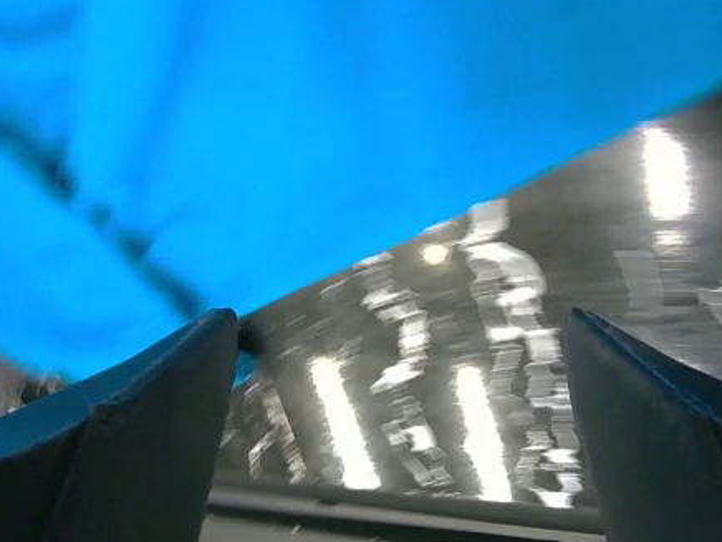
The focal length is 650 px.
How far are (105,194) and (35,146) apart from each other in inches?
1.47

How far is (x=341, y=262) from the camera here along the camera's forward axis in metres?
0.26

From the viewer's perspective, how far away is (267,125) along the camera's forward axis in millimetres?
239

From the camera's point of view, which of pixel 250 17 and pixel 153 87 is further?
pixel 153 87

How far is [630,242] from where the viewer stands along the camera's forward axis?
220 mm

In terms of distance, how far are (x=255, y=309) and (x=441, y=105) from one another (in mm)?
139

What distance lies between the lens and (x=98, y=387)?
103mm

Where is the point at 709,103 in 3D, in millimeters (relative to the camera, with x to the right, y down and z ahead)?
(105, -51, 186)

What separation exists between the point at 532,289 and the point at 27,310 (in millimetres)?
263

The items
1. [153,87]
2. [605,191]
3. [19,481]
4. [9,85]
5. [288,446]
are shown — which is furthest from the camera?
[288,446]

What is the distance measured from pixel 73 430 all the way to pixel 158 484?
0.03m

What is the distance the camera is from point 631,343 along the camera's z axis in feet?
0.38

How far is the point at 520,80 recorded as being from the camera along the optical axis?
19.9cm

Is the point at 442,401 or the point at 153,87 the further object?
the point at 442,401

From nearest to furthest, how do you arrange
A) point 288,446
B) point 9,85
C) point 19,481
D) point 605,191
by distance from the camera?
point 19,481
point 605,191
point 9,85
point 288,446

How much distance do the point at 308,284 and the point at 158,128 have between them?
8.8 centimetres

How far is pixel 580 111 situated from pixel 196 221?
0.16 metres

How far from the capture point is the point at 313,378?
31.7 centimetres

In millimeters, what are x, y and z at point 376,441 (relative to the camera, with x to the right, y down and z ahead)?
(8, 84, 325)

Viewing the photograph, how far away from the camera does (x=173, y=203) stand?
0.28 m

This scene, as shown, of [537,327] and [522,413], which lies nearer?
[537,327]

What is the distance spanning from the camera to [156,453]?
4.14 inches

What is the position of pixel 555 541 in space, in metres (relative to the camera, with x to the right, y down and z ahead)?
(0.096, 0.133, 0.319)
